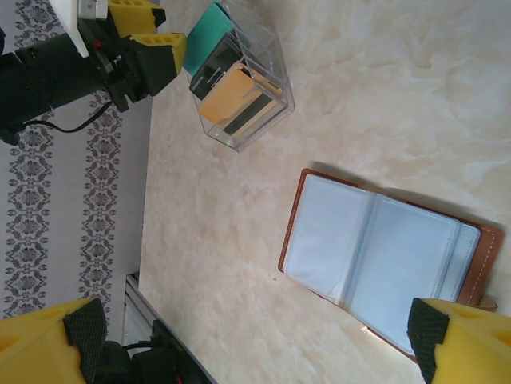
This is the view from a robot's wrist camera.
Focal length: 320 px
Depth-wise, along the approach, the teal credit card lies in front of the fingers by 11.7 inches.
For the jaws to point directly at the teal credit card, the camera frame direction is up.
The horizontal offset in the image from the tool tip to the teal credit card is 1.6 inches to the left.
